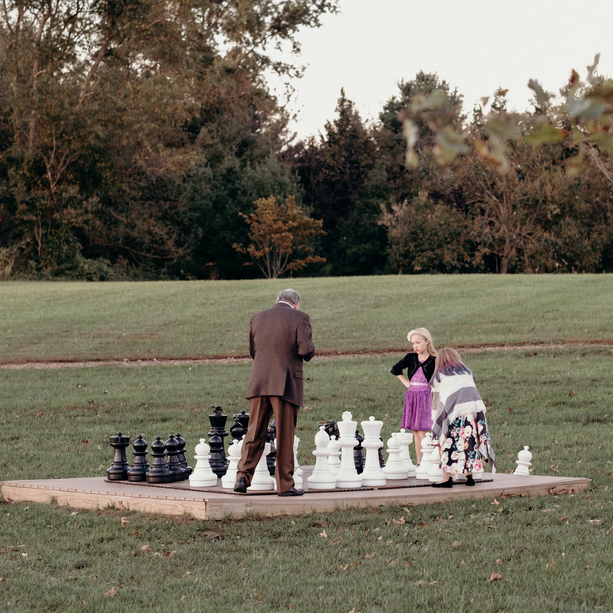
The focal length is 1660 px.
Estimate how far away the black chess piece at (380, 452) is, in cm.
1568.7
